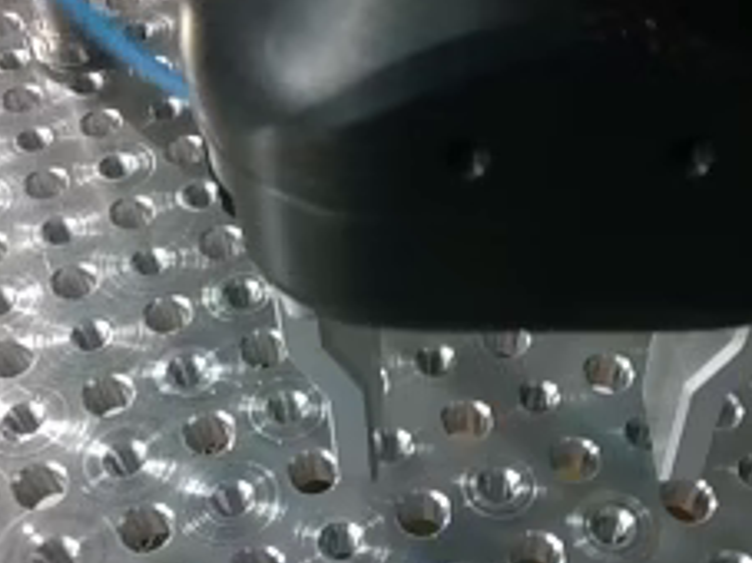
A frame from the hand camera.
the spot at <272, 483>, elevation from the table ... 0.0 cm
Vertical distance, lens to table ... 14.9 cm
